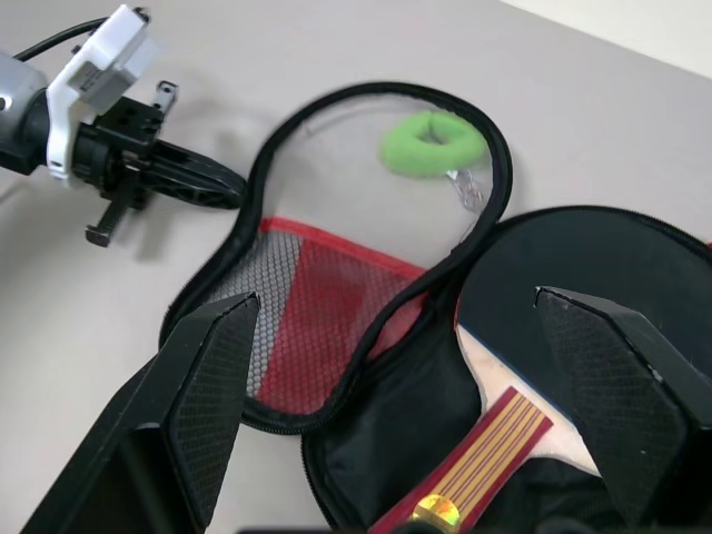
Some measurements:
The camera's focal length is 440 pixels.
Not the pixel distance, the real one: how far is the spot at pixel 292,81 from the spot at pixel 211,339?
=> 14.2 inches
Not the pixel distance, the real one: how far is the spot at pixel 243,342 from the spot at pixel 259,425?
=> 6.0 inches
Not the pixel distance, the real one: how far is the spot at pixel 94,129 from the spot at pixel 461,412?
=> 10.6 inches
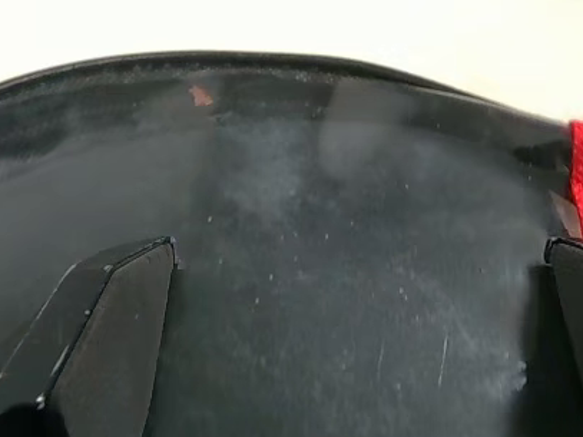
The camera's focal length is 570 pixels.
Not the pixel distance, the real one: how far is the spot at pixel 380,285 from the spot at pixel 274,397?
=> 1.1 inches
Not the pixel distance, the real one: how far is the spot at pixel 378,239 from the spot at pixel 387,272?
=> 0.3 inches
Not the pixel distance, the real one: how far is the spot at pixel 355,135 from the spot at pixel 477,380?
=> 2.3 inches
